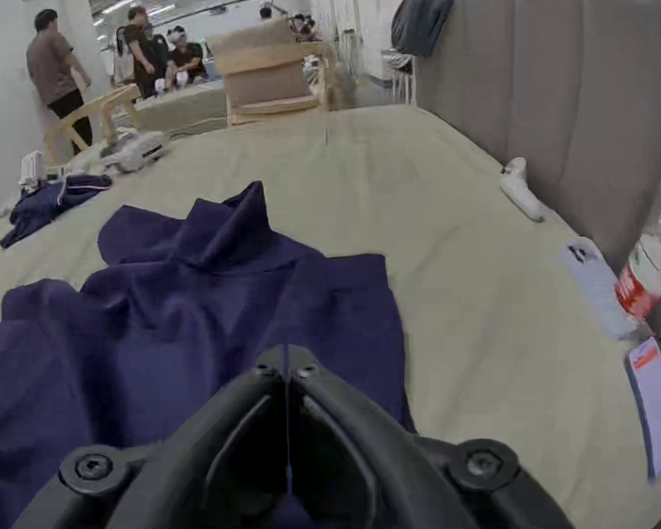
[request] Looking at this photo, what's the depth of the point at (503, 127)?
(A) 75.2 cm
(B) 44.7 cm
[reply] B
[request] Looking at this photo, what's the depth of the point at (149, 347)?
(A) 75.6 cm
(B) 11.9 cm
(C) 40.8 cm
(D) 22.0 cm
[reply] D
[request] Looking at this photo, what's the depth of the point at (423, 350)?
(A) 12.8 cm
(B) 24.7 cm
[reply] B
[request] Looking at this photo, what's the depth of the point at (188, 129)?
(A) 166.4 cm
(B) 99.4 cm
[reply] A
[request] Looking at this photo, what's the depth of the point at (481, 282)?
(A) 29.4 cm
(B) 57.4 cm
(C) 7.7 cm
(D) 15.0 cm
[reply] A
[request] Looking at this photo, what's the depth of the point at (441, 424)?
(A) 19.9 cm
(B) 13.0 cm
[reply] A
